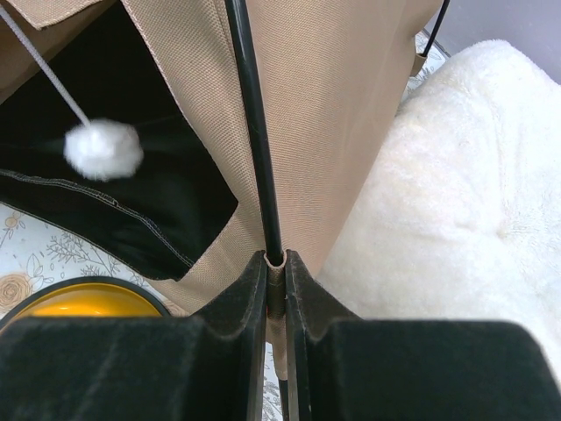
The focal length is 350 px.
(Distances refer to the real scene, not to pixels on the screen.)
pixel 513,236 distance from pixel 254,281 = 13 in
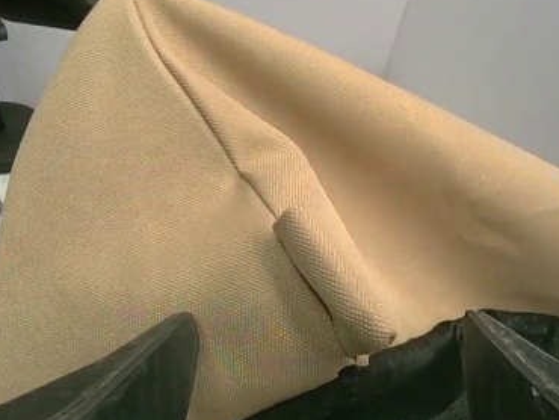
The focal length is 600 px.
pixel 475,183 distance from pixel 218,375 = 5 in
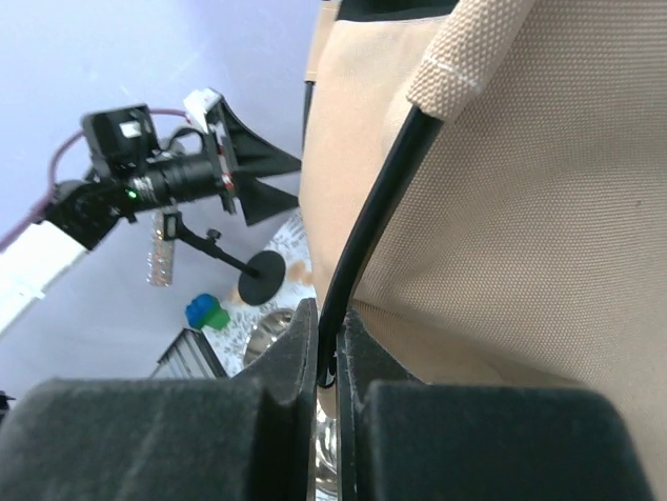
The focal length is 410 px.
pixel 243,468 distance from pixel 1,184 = 29 in
